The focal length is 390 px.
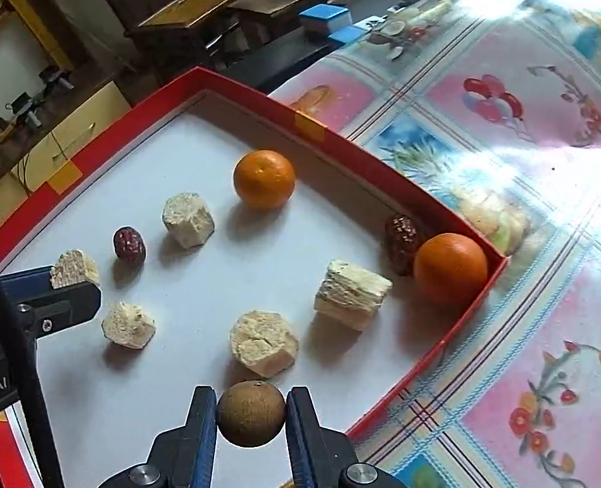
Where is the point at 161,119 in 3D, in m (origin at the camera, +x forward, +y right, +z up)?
(0.288, -0.107, 0.103)

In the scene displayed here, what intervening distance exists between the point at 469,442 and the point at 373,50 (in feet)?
0.875

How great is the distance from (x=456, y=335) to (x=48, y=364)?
0.759 feet

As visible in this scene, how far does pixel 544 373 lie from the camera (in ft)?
0.505

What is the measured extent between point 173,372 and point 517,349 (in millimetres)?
172

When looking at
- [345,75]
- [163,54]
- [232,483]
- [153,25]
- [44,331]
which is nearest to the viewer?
[44,331]

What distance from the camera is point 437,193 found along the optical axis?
0.728ft

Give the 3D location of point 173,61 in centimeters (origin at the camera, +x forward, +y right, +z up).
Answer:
(149.9, -51.1, 80.9)

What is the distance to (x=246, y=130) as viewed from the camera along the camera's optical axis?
267 mm

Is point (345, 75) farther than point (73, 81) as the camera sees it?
No

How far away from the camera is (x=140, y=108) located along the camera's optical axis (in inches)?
10.69

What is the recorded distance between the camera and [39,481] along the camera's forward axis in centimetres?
15.0

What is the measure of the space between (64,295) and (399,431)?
0.524 ft

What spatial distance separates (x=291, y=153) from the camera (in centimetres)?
24.7

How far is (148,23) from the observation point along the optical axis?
1.283 metres

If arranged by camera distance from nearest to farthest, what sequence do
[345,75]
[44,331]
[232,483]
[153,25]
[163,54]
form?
1. [44,331]
2. [232,483]
3. [345,75]
4. [153,25]
5. [163,54]

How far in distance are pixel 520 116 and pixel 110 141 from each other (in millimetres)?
301

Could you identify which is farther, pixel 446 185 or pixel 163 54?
pixel 163 54

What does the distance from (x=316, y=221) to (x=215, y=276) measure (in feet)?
0.206

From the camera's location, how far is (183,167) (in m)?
0.259

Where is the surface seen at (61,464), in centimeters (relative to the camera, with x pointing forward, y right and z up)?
(16.0, -13.0, -12.0)

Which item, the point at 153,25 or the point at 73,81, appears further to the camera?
the point at 73,81

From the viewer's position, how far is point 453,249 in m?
0.162
